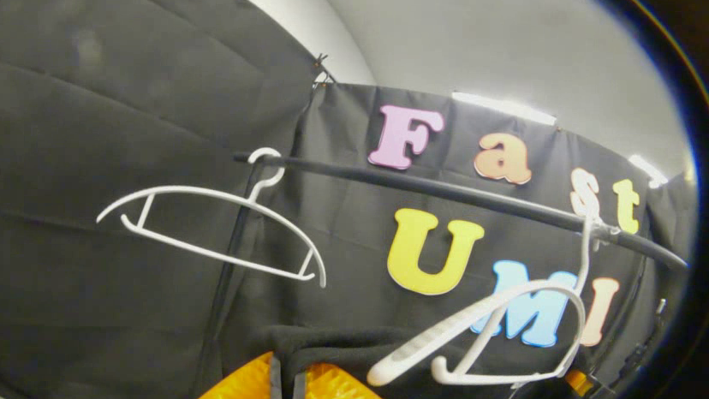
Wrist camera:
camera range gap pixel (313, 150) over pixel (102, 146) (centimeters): 72.9
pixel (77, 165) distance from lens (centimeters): 42.5
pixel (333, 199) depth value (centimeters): 109.1
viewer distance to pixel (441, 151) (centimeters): 111.2
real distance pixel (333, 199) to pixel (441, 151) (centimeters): 51.6
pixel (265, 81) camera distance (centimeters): 105.7
